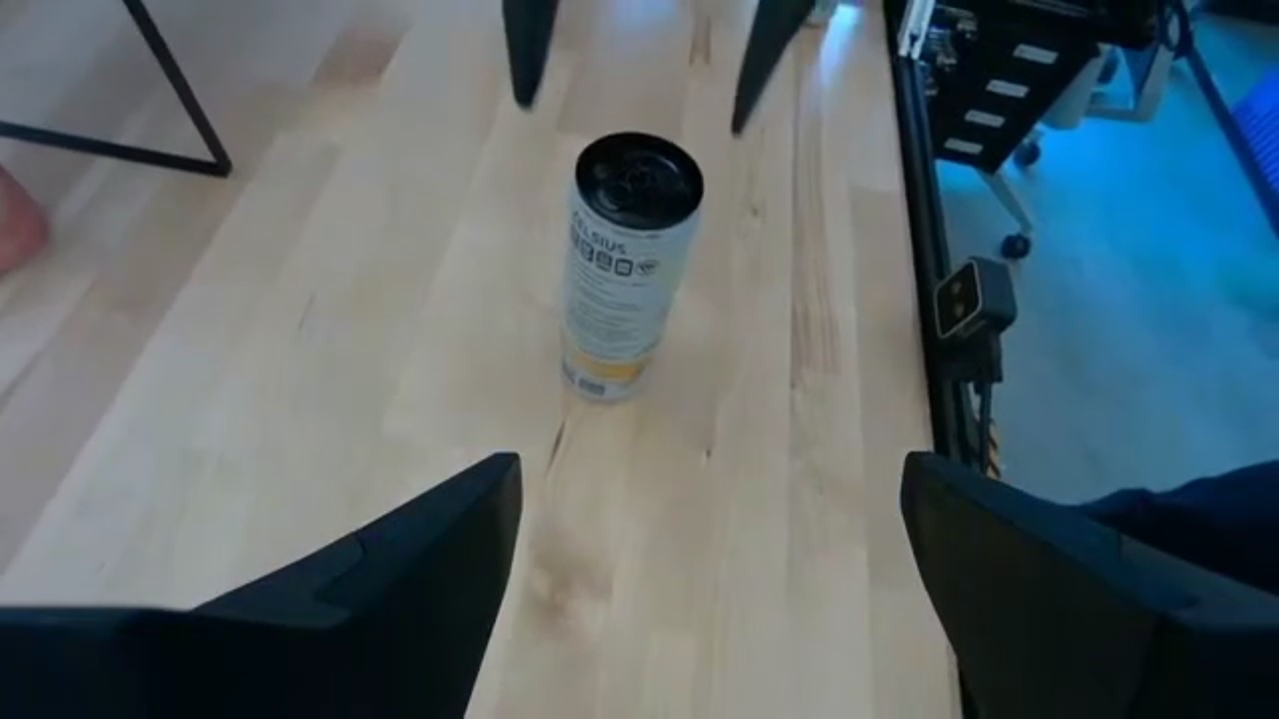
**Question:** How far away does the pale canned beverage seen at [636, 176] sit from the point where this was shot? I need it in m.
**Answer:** 0.269 m.

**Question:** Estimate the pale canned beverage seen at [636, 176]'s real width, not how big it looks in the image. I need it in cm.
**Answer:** 5.0 cm or so.

